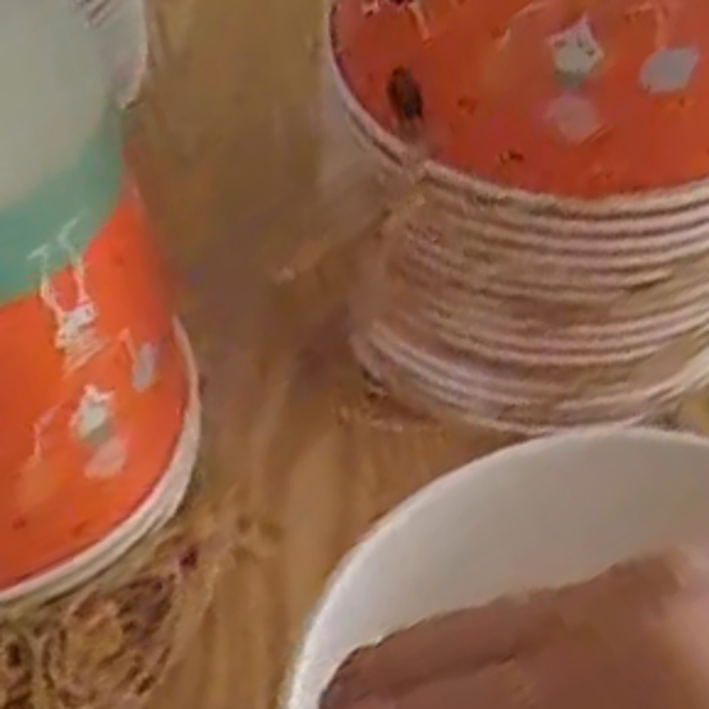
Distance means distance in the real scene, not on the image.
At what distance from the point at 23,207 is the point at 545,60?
0.485ft

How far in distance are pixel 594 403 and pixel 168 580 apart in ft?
0.526

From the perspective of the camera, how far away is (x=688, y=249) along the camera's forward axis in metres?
0.470

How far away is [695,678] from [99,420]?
10.10 inches

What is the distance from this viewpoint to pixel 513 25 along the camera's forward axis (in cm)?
41.2

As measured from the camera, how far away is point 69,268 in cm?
40.3

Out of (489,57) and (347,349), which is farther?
(347,349)

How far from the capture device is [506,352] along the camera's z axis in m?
0.505

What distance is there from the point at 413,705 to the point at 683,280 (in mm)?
278

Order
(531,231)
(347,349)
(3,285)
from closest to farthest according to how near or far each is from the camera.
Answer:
1. (3,285)
2. (531,231)
3. (347,349)

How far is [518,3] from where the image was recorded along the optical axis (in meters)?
0.408

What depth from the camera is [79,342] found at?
414mm

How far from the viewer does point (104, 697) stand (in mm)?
442

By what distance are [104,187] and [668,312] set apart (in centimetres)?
19.1

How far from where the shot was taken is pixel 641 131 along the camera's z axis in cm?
43.8

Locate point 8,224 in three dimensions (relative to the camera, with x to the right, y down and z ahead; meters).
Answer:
(-0.090, -0.034, 0.396)

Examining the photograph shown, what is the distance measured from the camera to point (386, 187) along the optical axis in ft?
1.542

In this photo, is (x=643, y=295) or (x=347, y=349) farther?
(x=347, y=349)

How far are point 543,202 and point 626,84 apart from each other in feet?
0.142

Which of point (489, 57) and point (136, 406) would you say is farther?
point (136, 406)

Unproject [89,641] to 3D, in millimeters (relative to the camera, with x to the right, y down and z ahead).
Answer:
(-78, 85, 448)

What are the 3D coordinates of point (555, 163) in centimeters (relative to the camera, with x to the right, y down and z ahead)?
(5.9, -5.6, 44.2)

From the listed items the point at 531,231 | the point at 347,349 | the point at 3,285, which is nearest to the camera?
the point at 3,285
